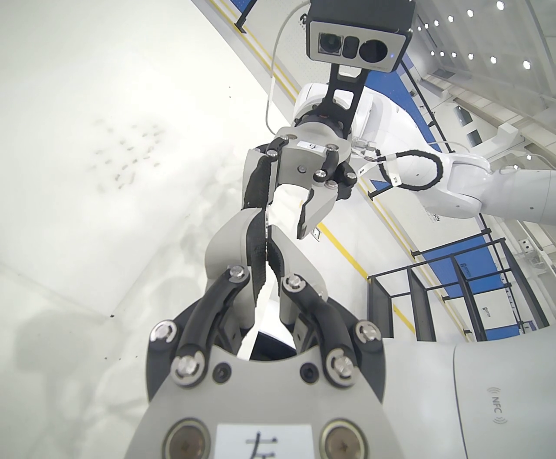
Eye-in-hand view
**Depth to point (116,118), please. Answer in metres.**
about 0.226 metres

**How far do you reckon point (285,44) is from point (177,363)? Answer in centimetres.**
about 304.6 centimetres

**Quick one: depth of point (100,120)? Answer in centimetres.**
about 21.2 centimetres

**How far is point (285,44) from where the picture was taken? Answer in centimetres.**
about 223.7 centimetres

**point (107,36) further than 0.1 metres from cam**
yep

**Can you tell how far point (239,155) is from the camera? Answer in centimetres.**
about 36.6 centimetres

